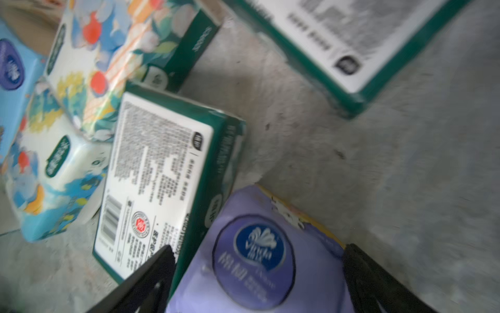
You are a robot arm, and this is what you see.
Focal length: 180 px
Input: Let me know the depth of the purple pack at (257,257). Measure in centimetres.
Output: 9
